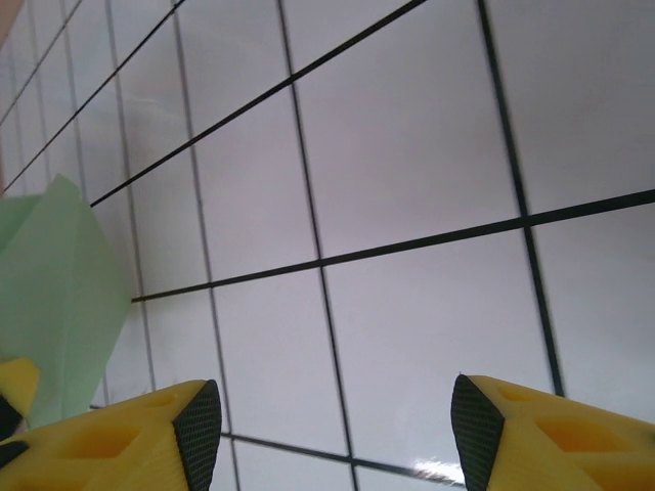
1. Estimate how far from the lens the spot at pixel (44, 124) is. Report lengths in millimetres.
476 mm
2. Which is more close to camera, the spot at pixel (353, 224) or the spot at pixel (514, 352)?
the spot at pixel (514, 352)
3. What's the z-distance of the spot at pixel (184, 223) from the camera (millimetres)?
289 mm
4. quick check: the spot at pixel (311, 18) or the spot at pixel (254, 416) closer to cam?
the spot at pixel (311, 18)
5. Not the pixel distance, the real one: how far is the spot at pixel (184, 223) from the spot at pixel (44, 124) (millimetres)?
327 mm
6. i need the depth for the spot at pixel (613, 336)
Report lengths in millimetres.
130 mm
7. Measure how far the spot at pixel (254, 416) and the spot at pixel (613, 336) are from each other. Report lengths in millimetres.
196 mm
